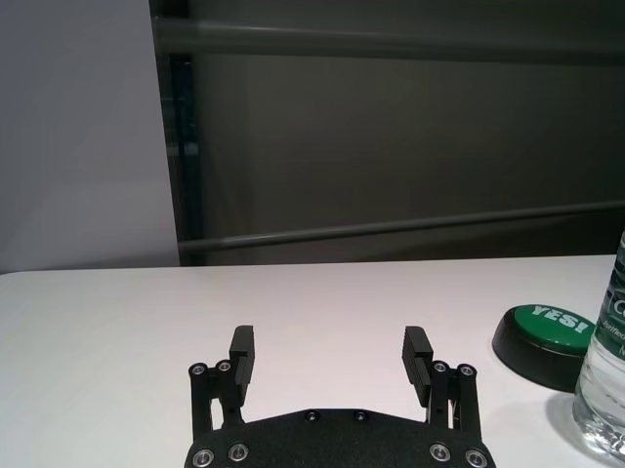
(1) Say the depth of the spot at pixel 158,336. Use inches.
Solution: 14.1 in.
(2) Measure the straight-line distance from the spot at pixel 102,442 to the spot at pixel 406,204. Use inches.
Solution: 33.0 in.
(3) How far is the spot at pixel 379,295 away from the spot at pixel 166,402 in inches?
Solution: 9.7 in.
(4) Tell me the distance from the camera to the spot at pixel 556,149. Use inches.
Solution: 39.6 in.
